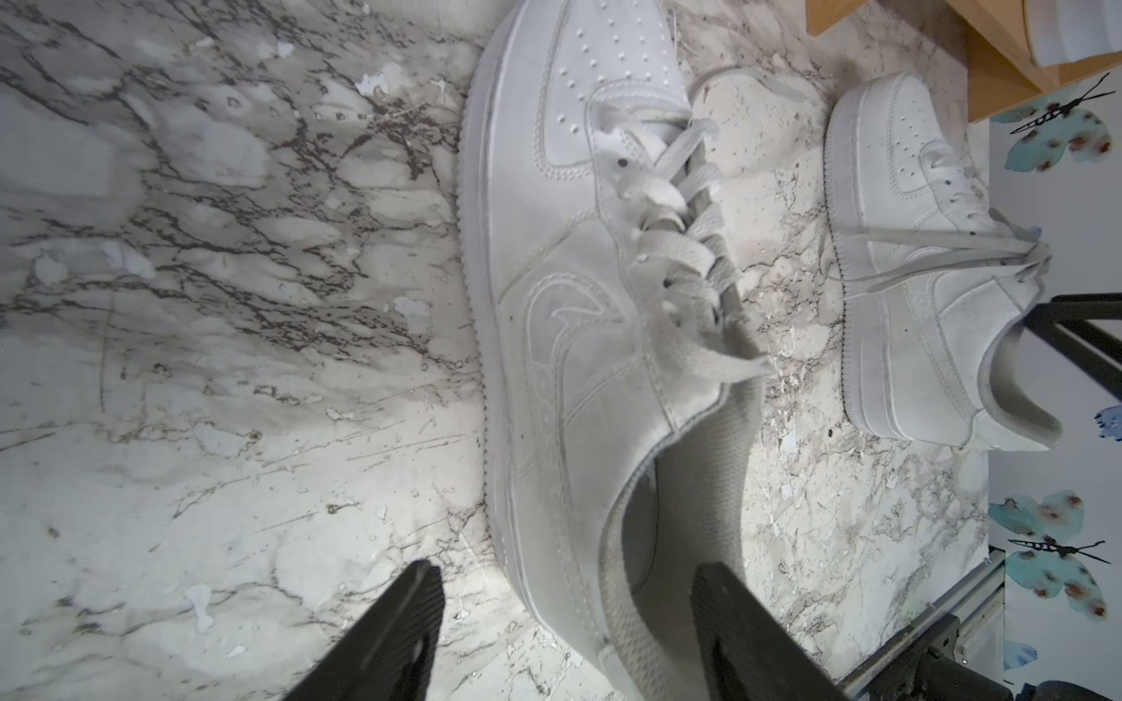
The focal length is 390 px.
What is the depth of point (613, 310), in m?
0.133
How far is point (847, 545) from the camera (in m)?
0.359
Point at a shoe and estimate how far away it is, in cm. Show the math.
Location: (941, 271)
Endpoints: (926, 87), (956, 445)
Apparent size = √((956 - 926)² + (445 - 87)²) = 359 px
Physical size ≈ 25.8 cm
Distance from the camera = focal length · physical size / apparent size = 390 · 25.8 / 359 = 28.0 cm
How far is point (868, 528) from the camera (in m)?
0.377
